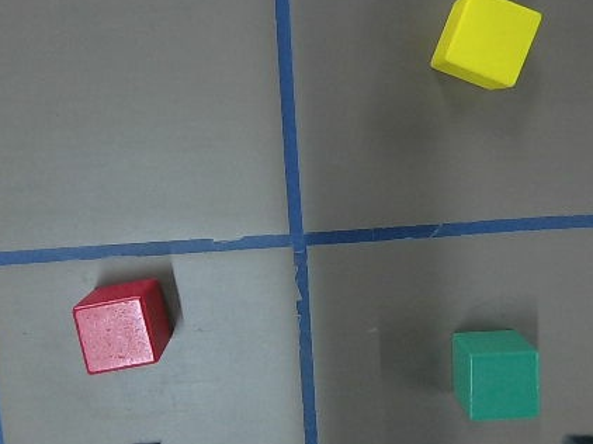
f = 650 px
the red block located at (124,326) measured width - 0.065m
